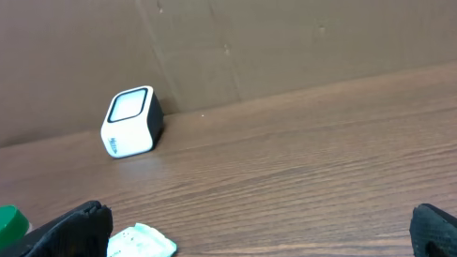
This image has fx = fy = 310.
**Question:** In 3D, how far are the fingertips from the green round lid in millimeters? Format: JSON
**Answer:** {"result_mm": 362}

